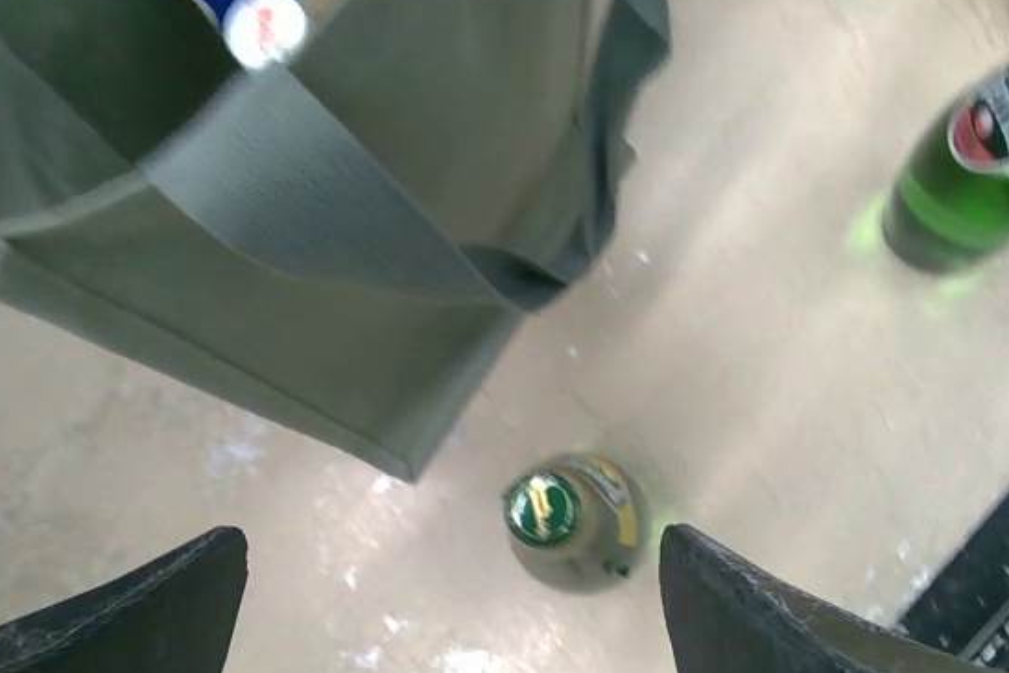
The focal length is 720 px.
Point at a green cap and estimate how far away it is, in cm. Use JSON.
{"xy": [541, 500], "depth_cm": 23.2}
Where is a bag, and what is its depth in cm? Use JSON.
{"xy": [320, 240], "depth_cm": 17.9}
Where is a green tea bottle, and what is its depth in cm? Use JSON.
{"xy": [987, 168], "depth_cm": 30.0}
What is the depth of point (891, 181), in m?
0.41
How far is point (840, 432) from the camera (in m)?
0.39
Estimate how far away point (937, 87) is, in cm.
41.2
